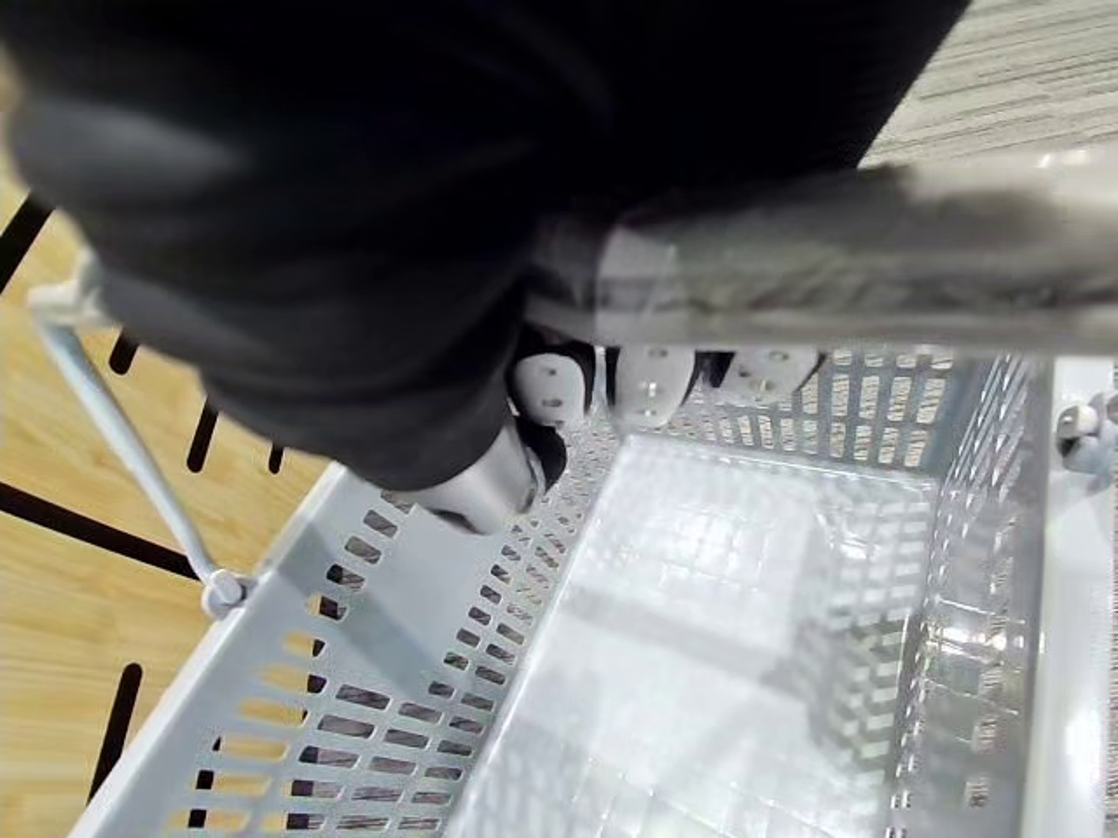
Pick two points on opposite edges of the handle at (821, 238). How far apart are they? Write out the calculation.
Physical span ≈ 1.7 cm
Opposite edges: (821, 177), (821, 346)
Apparent span = 346 - 177 = 169 px
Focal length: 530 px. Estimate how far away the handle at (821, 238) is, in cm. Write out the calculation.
Distance from the camera = focal length · physical span / apparent span = 530 · 1.7 / 169 = 5.3 cm
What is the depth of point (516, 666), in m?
0.339
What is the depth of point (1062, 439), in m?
0.132
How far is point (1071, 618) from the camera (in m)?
0.111
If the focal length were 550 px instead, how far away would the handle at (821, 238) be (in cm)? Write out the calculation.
Distance from the camera = focal length · physical span / apparent span = 550 · 1.7 / 169 = 5.5 cm
